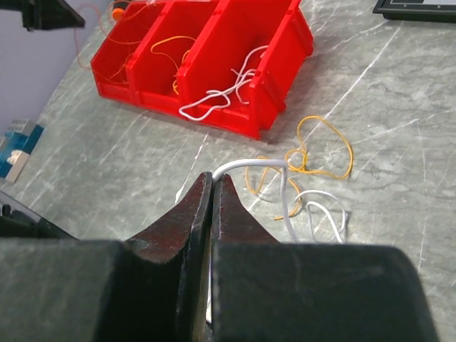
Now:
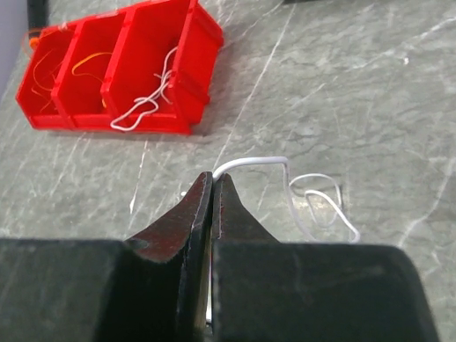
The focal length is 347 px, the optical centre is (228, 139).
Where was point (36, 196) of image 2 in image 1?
[86, 161]
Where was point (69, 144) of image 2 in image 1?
[129, 118]
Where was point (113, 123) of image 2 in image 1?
[181, 109]
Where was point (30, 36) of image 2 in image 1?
[114, 6]
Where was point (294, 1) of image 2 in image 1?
[399, 24]
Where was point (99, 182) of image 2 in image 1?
[150, 163]
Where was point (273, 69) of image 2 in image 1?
[360, 91]
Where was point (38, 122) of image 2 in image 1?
[105, 90]
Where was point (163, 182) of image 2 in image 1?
hidden
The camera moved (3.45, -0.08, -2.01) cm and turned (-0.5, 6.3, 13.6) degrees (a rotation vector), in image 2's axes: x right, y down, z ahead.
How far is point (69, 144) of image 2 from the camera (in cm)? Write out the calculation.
Same point in image 1: (129, 118)
Lens distortion: small
Corrected for the turn = (129, 118) rotated by (0.5, -6.3, -13.6) degrees = (84, 144)
Shift in x = 84 − 69 = 15 px
Pixels from centre = 84 − 228 = -144 px
Depth = (focal length × move right − pixels from centre × move ahead) / shift = (347 × 3.45 − (-144) × (-2.01)) / 15 = (1197.15 − 289.44) / 15 = 907.71 / 15 = 60.5 cm
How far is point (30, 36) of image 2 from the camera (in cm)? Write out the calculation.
Same point in image 1: (114, 6)
Lens distortion: small
Corrected for the turn = (114, 6) rotated by (0.5, -6.3, -13.6) degrees = (39, 33)
Shift in x = 39 − 30 = 9 px, too small to triangulate
Depth ≈ 76.6 cm
